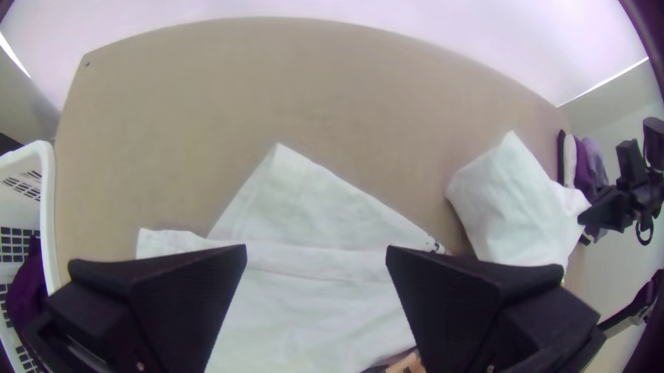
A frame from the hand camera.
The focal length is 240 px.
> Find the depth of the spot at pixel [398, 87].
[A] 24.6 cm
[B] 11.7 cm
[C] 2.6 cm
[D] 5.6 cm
A
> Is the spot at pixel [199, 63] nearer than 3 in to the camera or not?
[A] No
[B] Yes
A
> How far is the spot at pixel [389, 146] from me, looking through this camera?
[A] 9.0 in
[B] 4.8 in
A
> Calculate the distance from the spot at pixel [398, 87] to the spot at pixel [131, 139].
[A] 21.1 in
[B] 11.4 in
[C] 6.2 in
B
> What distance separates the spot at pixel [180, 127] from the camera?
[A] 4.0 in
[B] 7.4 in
B
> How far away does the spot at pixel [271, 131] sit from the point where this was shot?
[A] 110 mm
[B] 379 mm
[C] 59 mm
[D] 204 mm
D
